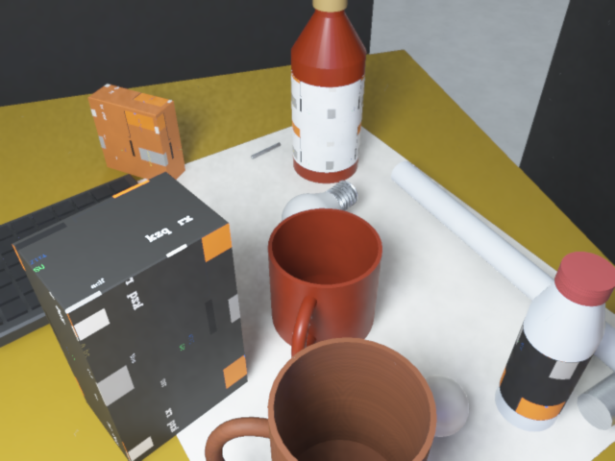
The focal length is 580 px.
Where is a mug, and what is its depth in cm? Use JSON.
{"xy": [323, 260], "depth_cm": 49.0}
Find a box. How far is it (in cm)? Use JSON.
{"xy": [142, 308], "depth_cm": 30.9}
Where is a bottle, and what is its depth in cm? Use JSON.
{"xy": [555, 342], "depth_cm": 33.8}
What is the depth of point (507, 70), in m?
2.415
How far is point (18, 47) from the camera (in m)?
0.816
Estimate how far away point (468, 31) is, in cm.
269.7
